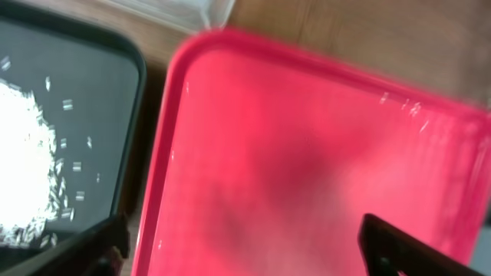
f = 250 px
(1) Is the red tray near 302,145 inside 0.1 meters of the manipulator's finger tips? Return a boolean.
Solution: false
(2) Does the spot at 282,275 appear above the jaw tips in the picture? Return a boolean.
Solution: false
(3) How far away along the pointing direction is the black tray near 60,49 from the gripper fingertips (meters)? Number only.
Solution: 0.121
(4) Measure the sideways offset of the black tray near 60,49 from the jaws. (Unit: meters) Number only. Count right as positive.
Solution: -0.136
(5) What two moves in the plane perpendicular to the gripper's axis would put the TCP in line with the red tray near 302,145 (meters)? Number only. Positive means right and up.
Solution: 0.057, -0.043
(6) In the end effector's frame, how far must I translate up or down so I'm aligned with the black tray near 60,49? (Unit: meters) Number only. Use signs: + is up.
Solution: 0.052
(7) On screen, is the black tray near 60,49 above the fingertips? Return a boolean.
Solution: true
